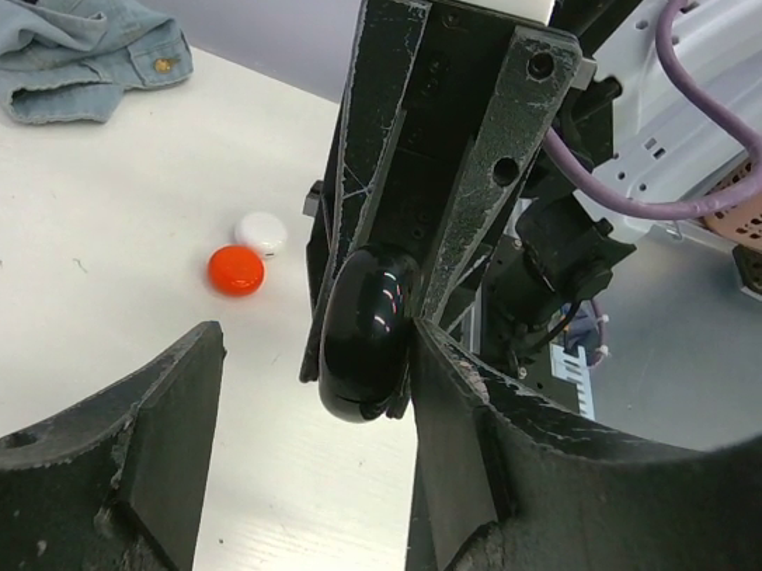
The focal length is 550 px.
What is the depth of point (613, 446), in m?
0.065
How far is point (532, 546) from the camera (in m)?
0.064
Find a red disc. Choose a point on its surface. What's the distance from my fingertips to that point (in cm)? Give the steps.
Where the fingertips would meet: pixel (312, 330), depth ≈ 14.9 cm
Red disc: pixel (236, 271), depth ≈ 46.6 cm
Forward = object depth − fingertip depth = 46.6 − 14.9 = 31.7 cm
Right of the fingertips ≈ -7.0 cm
Down from the fingertips ≈ -0.9 cm
Distance = √(forward² + right² + down²) = √(31.7² + (-7.0)² + (-0.9)²) = 32.5 cm
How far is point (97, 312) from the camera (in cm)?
42.6
